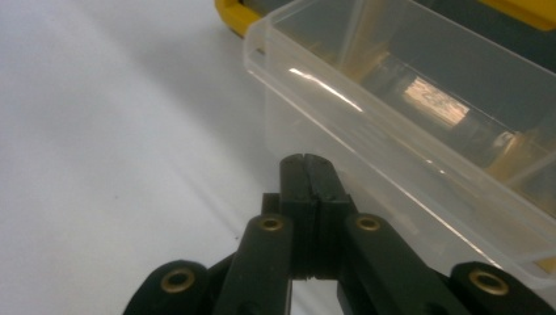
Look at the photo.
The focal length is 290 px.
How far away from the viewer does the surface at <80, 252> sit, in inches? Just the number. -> 6.0
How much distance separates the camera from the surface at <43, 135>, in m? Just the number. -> 0.190
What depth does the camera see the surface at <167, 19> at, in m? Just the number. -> 0.267
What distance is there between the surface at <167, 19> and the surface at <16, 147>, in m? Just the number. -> 0.163
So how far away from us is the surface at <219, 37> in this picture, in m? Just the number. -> 0.259
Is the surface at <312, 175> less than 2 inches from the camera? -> No
